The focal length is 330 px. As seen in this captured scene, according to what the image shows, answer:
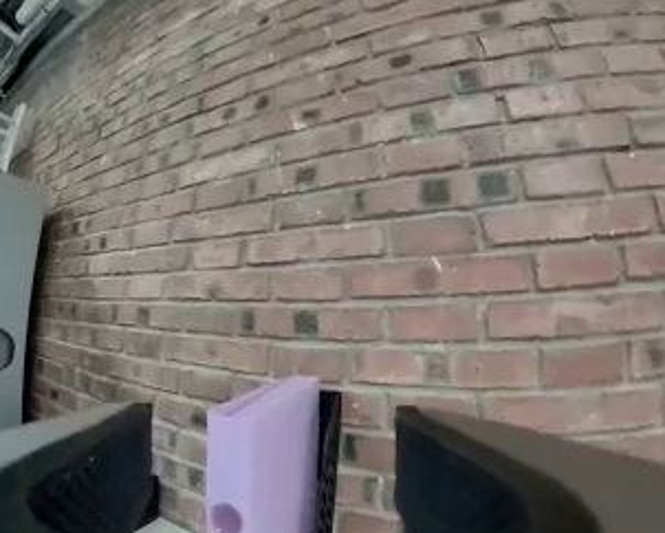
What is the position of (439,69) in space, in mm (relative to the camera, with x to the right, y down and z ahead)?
(184, -315, 491)

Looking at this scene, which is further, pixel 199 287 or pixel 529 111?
pixel 199 287

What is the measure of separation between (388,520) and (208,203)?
1.996 ft

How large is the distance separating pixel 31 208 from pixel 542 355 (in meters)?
1.173

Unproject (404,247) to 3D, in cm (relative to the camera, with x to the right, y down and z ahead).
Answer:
(10.1, -2.6, 47.2)

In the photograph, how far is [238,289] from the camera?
0.547 m

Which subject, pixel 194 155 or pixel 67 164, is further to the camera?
pixel 67 164

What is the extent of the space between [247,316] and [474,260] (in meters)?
0.353

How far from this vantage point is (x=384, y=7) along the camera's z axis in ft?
1.778

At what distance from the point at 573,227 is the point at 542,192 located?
6.1 cm

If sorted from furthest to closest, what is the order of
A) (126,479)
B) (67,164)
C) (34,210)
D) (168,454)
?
(67,164)
(34,210)
(168,454)
(126,479)

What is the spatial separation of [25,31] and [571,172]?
2.220 m

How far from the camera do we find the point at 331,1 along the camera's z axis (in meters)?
0.585

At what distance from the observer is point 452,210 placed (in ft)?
1.507

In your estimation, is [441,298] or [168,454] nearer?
[441,298]

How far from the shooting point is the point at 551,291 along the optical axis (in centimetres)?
40.3

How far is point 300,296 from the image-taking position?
0.509 m

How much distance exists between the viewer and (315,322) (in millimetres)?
496

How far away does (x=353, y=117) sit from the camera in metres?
0.529

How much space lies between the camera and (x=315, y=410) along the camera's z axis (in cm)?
42.1

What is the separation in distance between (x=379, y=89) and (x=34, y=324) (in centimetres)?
114.9

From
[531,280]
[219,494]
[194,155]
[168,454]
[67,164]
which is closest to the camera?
[219,494]

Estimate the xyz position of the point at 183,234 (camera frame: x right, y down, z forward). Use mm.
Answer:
(-292, -62, 609)
